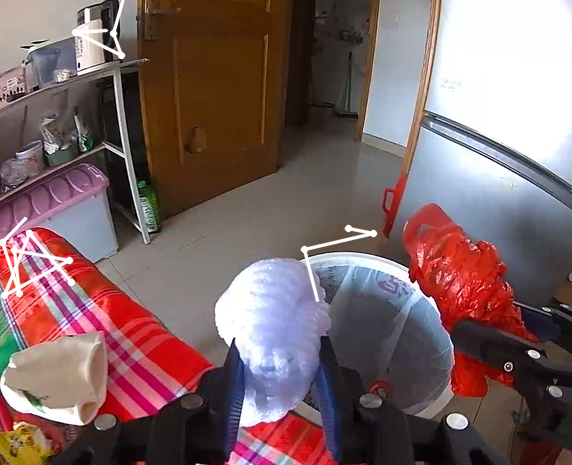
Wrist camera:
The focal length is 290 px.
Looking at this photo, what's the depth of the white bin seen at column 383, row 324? 39.6 centimeters
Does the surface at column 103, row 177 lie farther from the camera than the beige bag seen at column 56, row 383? yes
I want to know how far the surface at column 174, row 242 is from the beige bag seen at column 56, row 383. 104.6 centimeters
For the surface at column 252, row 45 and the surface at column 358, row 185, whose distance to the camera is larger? the surface at column 358, row 185
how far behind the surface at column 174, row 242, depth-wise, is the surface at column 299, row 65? 139.0 centimeters
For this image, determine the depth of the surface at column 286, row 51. 133.2 centimeters
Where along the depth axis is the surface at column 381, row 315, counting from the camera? 39.5 centimeters
